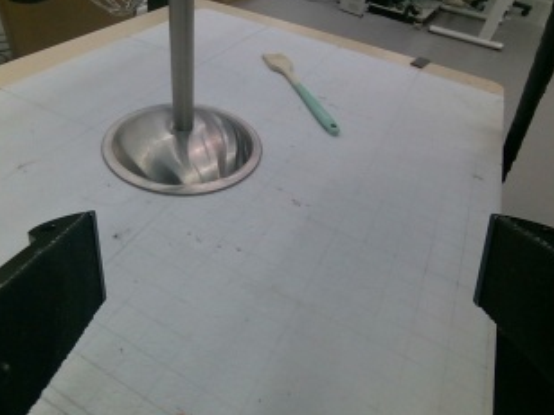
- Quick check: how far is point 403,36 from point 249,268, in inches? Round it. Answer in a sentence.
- distance from point 403,36 to point 249,268 is roughly 120 inches
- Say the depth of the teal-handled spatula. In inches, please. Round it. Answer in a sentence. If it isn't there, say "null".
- The camera is separated from the teal-handled spatula by 19 inches.
